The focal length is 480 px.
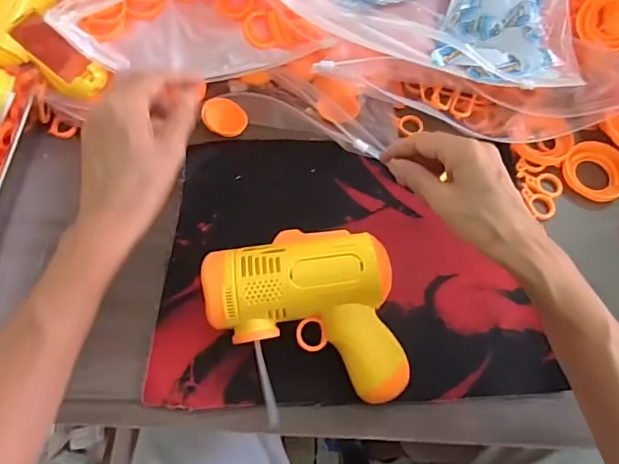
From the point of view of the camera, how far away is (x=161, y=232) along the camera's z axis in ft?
1.383

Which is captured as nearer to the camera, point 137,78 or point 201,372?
point 137,78

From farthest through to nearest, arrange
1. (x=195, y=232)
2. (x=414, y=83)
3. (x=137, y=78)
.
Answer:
1. (x=414, y=83)
2. (x=195, y=232)
3. (x=137, y=78)

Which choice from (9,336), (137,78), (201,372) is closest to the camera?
(9,336)

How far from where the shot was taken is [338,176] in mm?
453

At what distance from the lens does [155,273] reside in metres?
0.413

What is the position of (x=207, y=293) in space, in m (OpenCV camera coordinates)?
(-0.072, 0.041, 0.357)

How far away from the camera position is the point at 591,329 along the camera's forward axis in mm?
297

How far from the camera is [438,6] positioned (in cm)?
43.4

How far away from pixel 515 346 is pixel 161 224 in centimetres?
30.9

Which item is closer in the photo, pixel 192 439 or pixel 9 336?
pixel 9 336

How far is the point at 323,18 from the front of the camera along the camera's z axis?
0.398m

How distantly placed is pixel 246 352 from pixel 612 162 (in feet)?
1.240

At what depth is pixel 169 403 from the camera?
0.381 meters

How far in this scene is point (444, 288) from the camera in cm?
42.1

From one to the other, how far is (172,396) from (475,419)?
22.7 centimetres

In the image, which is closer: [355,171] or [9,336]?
[9,336]

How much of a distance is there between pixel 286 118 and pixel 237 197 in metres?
0.094

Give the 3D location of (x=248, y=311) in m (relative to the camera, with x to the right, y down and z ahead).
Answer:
(-0.044, 0.055, 0.363)

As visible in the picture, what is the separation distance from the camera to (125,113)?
0.307 metres

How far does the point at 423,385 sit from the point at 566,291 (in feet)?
0.453

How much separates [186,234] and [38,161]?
0.163 m

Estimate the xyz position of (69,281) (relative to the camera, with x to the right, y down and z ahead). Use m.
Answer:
(-0.140, 0.027, 0.292)
